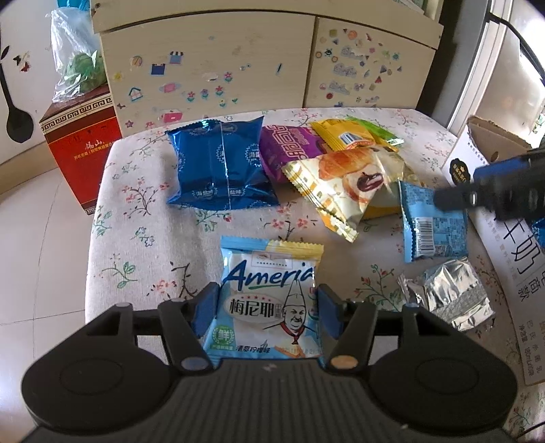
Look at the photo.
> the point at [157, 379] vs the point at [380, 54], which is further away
The point at [380, 54].
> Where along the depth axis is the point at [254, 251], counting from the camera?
Approx. 16.1 centimetres.
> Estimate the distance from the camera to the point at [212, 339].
Approx. 12.8 centimetres.
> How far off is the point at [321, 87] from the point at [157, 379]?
Approx. 39.2 centimetres.
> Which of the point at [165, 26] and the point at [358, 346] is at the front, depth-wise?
The point at [358, 346].
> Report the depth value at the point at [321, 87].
Approx. 33.4 centimetres.
